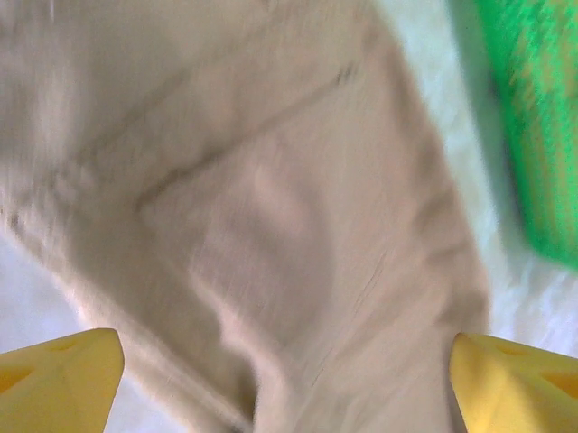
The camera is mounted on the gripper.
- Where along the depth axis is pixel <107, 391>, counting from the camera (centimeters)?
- The camera is 8.7 cm from pixel <107, 391>.
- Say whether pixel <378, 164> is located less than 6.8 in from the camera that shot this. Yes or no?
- No.
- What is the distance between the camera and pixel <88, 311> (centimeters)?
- 15.9 cm.
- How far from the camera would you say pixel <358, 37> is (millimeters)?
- About 200 mm.
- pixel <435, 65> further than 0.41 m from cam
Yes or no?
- No.
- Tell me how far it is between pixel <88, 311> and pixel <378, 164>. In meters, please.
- Close to 0.177 m.
